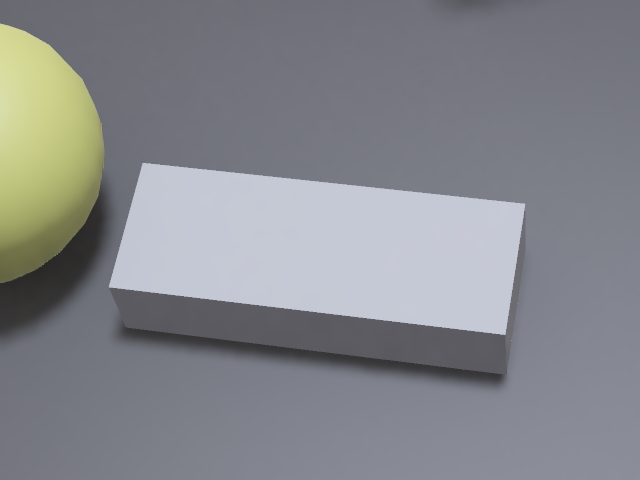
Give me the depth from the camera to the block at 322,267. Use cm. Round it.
49 centimeters.

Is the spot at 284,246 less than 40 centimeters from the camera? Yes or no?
No.

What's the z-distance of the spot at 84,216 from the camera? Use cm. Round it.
50 centimeters.

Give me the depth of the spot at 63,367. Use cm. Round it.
51 centimeters.

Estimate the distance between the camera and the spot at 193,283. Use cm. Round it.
49 centimeters.

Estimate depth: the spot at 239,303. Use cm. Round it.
49 centimeters.

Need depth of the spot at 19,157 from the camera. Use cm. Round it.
48 centimeters.

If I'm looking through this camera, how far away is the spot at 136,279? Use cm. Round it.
49 centimeters.

